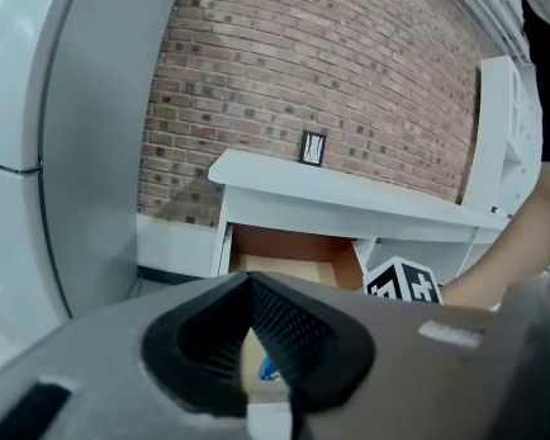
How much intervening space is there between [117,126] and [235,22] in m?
0.66

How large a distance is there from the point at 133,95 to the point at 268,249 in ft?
2.07

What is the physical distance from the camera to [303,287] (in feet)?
0.33

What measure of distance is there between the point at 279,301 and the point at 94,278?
0.69 metres

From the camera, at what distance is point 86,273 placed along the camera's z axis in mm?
404

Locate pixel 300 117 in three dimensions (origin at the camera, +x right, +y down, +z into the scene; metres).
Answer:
(0.127, -0.448, 0.773)

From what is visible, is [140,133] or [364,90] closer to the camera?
[140,133]

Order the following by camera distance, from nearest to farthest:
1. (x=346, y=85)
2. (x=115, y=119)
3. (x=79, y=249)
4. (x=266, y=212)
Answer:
(x=266, y=212) < (x=79, y=249) < (x=115, y=119) < (x=346, y=85)

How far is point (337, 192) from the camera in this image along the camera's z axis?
31.8cm

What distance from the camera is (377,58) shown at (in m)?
0.73

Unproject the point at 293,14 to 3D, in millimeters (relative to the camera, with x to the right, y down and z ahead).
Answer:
(127, -896, 561)

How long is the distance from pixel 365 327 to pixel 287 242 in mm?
376

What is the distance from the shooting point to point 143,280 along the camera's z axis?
2.918ft

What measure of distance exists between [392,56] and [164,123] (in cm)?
122.1

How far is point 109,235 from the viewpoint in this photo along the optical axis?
51.8 centimetres

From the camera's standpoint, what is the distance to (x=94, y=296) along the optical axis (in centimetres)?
45.5

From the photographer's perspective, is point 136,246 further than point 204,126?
Yes

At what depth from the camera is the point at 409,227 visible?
41.3cm

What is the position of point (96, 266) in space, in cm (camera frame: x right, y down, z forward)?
(-54.6, 18.0, 45.8)

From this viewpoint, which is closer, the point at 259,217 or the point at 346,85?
the point at 259,217

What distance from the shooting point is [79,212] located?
13.08 inches

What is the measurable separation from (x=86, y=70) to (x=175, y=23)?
583 mm

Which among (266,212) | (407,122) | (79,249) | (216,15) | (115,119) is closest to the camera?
(266,212)
